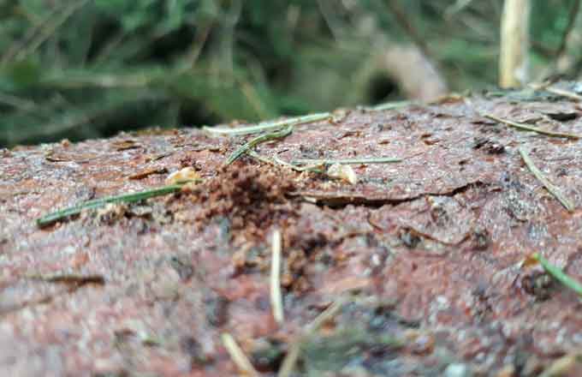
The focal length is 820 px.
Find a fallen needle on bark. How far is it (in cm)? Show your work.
Location: (546, 181)
Edge pixels: (519, 147), (572, 211)
Apparent size = √((572 − 519)² + (211 − 147)²) = 83 px
Physical size ≈ 1.0 cm
Distance from the camera = focal length × physical size ÷ apparent size = 820 × 1.0 ÷ 83 = 9.9 cm
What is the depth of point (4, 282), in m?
0.084
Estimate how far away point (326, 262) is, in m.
0.087
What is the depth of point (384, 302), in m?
0.084
